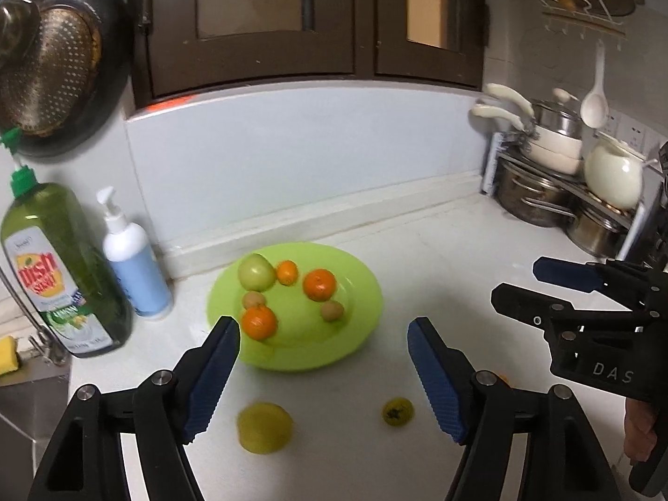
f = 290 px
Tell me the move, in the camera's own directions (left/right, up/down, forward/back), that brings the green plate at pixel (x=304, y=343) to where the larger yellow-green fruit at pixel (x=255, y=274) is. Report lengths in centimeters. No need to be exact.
left 6cm / up 7cm / forward 5cm
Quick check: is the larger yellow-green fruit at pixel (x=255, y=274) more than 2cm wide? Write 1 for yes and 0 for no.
1
